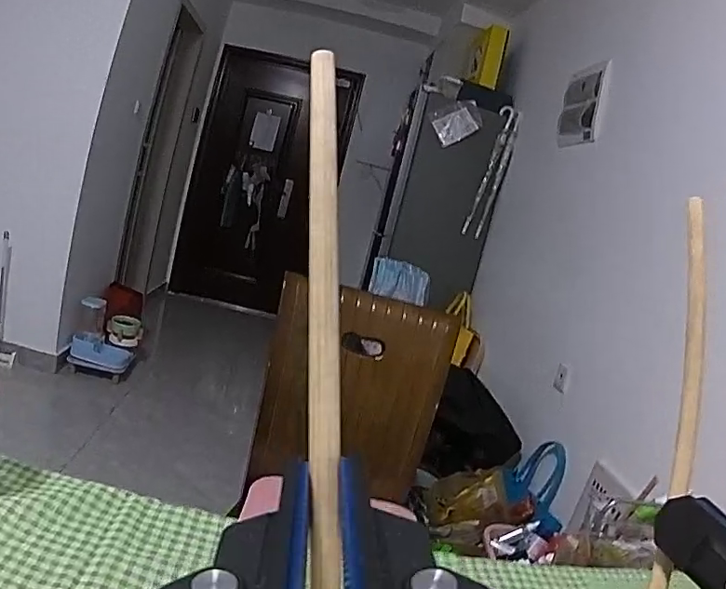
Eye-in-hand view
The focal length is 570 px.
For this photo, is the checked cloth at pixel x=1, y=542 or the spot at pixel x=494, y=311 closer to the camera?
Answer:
the checked cloth at pixel x=1, y=542
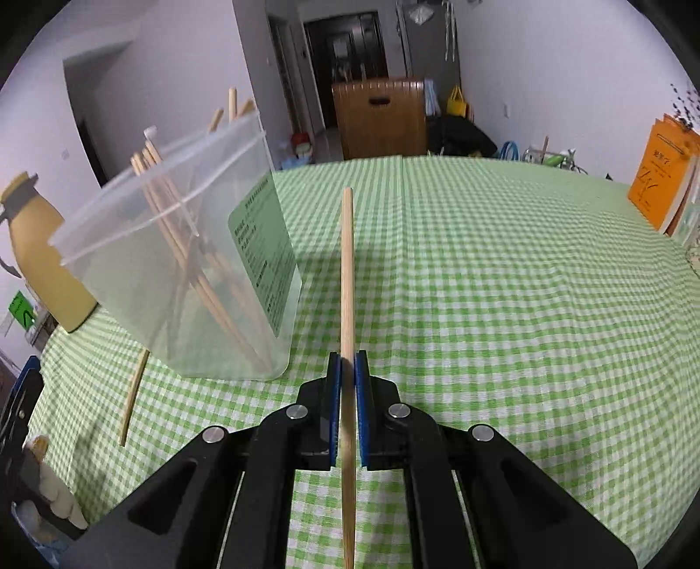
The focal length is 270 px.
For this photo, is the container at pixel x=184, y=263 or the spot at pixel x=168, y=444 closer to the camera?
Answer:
the container at pixel x=184, y=263
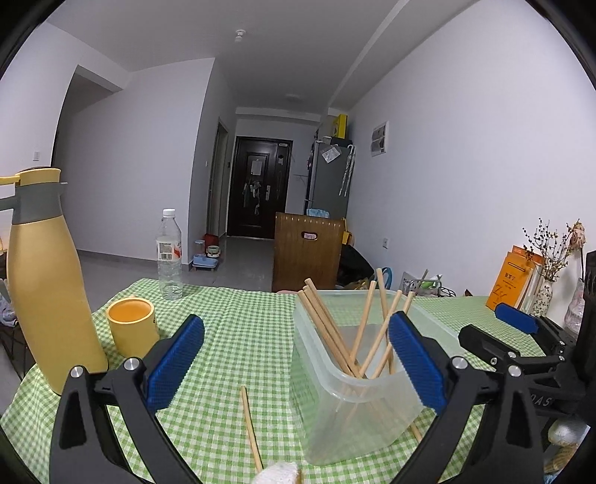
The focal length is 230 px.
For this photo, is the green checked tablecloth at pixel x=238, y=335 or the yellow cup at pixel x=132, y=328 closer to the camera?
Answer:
the yellow cup
